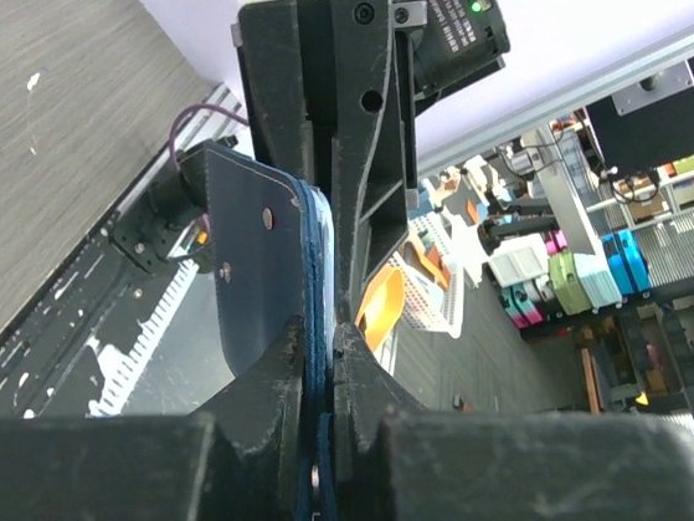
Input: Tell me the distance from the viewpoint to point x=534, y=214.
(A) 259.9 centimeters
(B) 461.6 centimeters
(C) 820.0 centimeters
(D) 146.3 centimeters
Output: (D)
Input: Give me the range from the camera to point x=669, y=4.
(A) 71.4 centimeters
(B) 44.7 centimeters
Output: (A)
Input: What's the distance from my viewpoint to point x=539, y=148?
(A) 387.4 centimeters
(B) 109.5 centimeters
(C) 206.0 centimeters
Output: (B)
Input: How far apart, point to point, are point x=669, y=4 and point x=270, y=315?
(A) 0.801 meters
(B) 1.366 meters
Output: (A)
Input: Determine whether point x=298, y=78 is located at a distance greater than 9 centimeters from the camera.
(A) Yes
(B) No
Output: (A)
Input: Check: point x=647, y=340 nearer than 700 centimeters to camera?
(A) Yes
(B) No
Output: (A)
